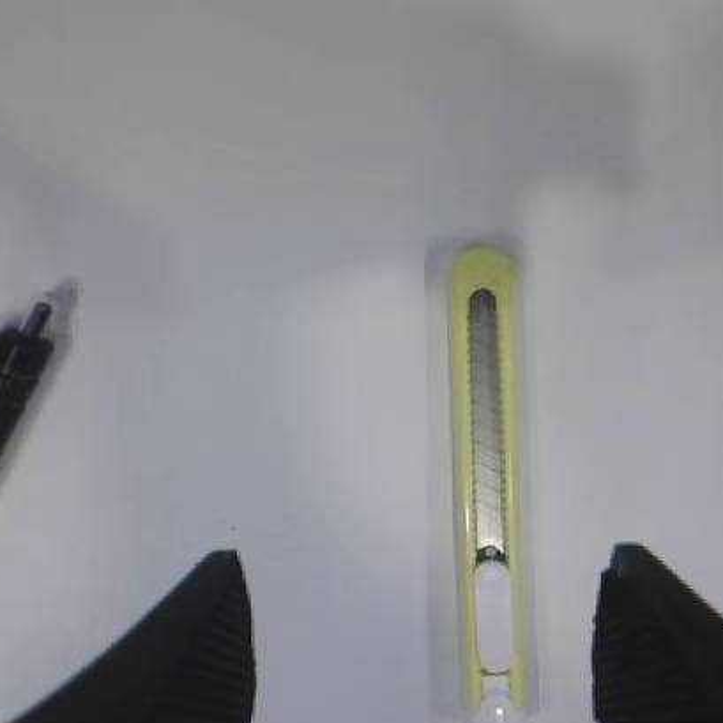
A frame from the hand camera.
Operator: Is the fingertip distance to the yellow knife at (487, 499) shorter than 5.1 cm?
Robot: no
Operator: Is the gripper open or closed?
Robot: Open
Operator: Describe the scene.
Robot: A yellow utility knife lies on a plain white surface between two black, ridged gripper fingers. At the left edge, the end of a dark pen-like object is partly in view. Soft shadows fall across the surface.
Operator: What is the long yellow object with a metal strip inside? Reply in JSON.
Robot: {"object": "utility knife"}
